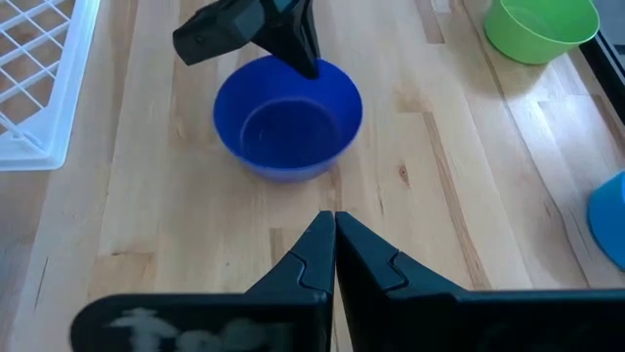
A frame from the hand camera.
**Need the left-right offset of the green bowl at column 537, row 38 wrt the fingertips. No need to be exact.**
23 centimetres to the right

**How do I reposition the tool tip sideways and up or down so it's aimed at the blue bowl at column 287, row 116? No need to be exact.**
3 centimetres to the left, then 0 centimetres up

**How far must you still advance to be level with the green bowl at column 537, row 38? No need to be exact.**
around 27 centimetres

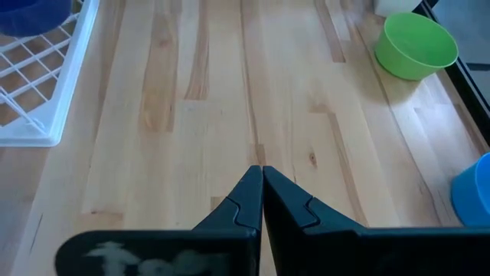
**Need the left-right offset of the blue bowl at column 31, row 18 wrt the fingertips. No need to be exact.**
25 centimetres to the left

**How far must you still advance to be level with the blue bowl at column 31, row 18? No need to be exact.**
around 21 centimetres

